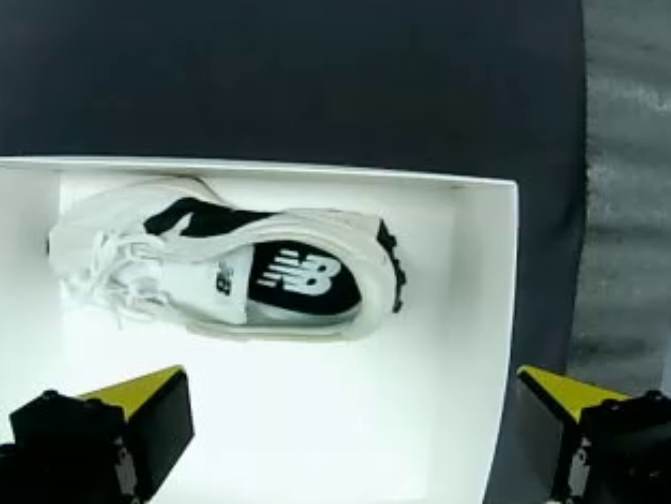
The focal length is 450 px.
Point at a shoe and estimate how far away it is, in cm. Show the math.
Pixel: (155, 252)
Edges: (210, 335), (237, 209)
Size in pixels = √((237 - 210)² + (335 - 209)²) = 129 px
Physical size ≈ 8.9 cm
Distance from the camera = focal length × physical size / size in pixels = 450 × 8.9 / 129 = 31.0 cm
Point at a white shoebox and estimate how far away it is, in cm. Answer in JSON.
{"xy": [326, 483], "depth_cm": 36.6}
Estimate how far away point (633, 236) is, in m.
0.359
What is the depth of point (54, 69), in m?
0.371
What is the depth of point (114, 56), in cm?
36.9
